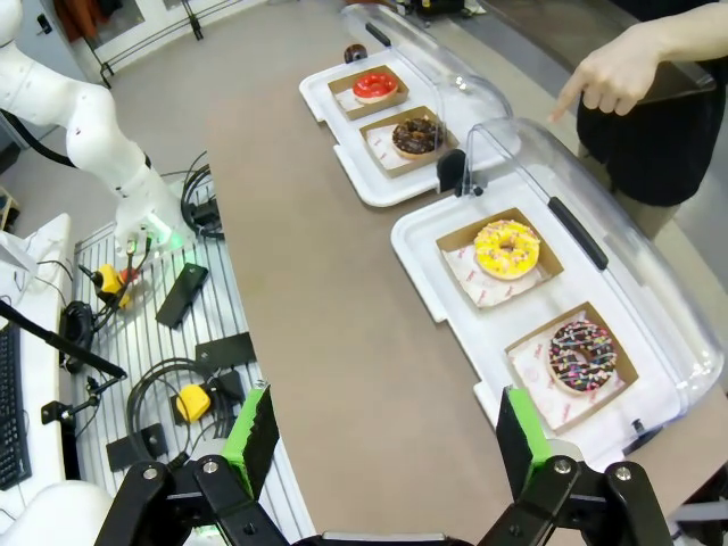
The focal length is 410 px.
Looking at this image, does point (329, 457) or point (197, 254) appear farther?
point (197, 254)

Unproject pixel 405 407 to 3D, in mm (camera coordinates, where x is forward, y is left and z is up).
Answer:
(512, -52, -161)

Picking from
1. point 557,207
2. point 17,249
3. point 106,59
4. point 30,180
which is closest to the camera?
point 557,207

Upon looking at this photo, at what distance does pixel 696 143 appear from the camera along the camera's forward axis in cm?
52.3

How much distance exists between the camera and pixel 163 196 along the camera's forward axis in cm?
87.3

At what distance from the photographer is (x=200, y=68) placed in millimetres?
2806

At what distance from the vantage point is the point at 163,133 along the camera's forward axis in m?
2.411

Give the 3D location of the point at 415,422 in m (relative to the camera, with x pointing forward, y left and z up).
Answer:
(0.500, -0.064, -0.178)

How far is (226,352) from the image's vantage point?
2.436 feet

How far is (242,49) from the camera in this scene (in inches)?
111.35

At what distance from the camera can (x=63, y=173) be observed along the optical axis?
255.1 cm

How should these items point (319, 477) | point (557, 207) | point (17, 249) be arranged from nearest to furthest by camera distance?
point (557, 207), point (319, 477), point (17, 249)

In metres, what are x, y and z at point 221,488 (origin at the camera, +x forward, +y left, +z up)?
(0.091, 0.036, -0.052)

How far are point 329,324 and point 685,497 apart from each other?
0.571 meters

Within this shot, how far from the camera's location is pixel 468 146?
53.0 cm

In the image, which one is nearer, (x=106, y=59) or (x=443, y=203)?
(x=443, y=203)

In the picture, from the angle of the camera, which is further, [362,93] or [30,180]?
[30,180]

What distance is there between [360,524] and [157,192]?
799 mm

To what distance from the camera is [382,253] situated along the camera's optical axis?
2.073 feet

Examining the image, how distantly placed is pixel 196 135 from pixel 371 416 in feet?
7.699

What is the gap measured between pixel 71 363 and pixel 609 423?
104.6 cm

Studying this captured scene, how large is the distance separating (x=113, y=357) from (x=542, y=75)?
2.562 m

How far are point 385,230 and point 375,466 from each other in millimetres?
358
